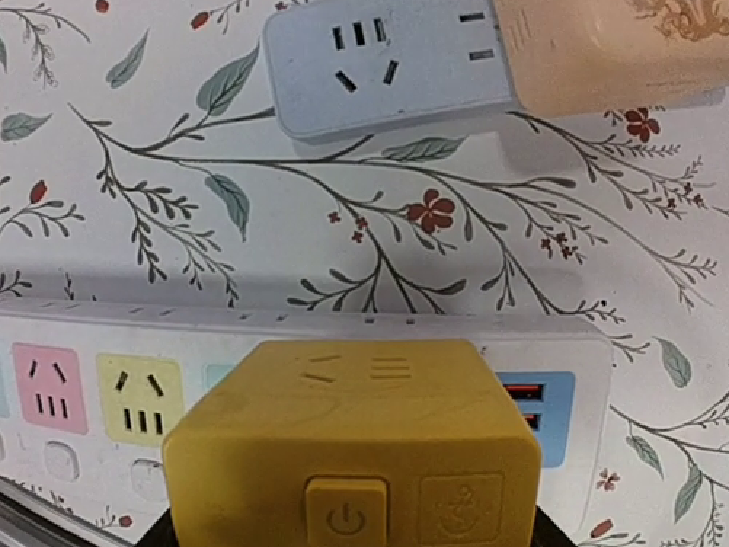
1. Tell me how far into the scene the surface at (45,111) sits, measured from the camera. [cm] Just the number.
17.5
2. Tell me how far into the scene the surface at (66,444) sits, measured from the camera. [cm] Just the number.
15.9
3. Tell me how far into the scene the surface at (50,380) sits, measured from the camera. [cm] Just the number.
15.6
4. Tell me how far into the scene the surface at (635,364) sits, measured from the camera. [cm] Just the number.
17.1
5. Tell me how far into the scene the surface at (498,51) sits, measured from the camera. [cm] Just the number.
13.6
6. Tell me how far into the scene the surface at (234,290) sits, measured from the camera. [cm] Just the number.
17.8
